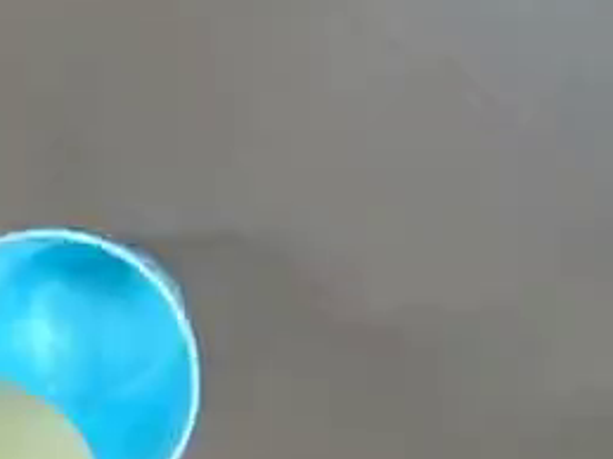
point (408, 386) camera range - 317 mm
dist point (566, 346) to point (261, 285) - 101 mm
measured distance point (578, 69) to point (408, 386) - 116 mm
camera range to point (15, 356) - 297 mm
depth at point (53, 159) - 306 mm
point (261, 285) depth - 312 mm
range point (15, 356) to point (256, 330) - 82 mm
